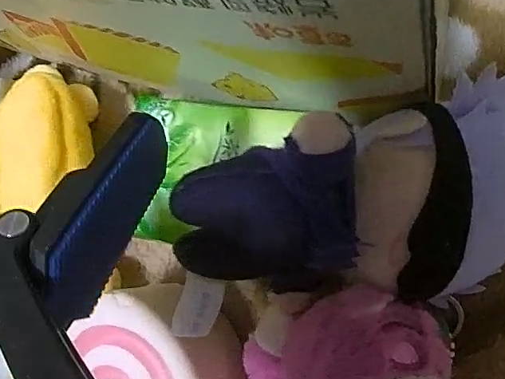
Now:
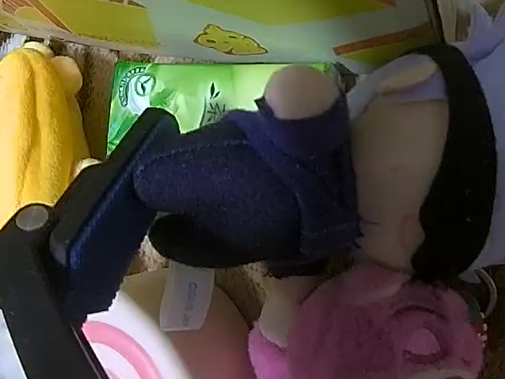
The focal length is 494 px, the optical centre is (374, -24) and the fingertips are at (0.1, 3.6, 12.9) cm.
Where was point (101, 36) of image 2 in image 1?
[118, 69]
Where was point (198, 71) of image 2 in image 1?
[215, 110]
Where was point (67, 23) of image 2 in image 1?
[88, 54]
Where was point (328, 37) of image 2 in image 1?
[336, 93]
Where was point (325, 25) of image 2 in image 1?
[336, 83]
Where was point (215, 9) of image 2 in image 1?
[245, 62]
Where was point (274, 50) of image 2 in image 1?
[284, 99]
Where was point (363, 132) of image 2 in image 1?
[364, 169]
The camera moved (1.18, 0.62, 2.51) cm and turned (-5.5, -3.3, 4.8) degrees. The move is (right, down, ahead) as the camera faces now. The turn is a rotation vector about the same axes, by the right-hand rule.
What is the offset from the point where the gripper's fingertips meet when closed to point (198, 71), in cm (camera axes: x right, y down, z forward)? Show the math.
Match in image 1: (215, 110)
Lens distortion: large, but it mostly cancels out here
With the camera's turn undone = (215, 110) rotated by (5.5, 3.3, -4.8) degrees = (258, 70)
Shift in x = 258 - 198 = 60 px
Pixels from centre = 258 - 374 = -116 px
Depth = (focal length * move right - pixels from centre * move ahead) / shift = (494 * 1.18 - (-116) * 2.51) / 60 = (582.92 - (-291.16)) / 60 = 874.08 / 60 = 14.6 cm
Right of the camera ≈ -5.5 cm
Down from the camera ≈ 3.0 cm
Offset = (right, down, depth) - fingertips = (-5.5, 3.0, 14.6) - (0.1, 3.6, 12.9) = (-5.6, -0.6, 1.7) cm
Is that point where the fingertips would close? no
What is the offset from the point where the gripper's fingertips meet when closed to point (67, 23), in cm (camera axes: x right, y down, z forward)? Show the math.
Match in image 1: (88, 54)
Lens distortion: too large to triangulate
Estimated depth ≈ 15.5 cm
Right of the camera ≈ -11.2 cm
Down from the camera ≈ 1.7 cm
Offset = (right, down, depth) - fingertips = (-11.2, 1.7, 15.5) - (0.1, 3.6, 12.9) = (-11.3, -1.9, 2.6) cm
Is that point where the fingertips would close? no
